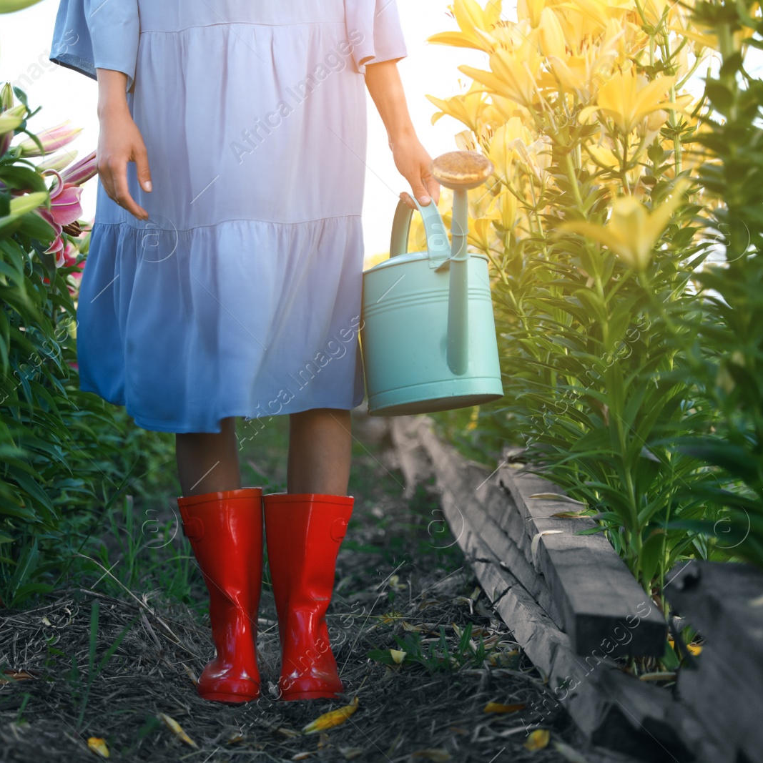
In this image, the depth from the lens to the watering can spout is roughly 1.72 m.
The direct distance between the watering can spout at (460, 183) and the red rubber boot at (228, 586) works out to 0.68 m.
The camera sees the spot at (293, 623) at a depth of 1.86 m.
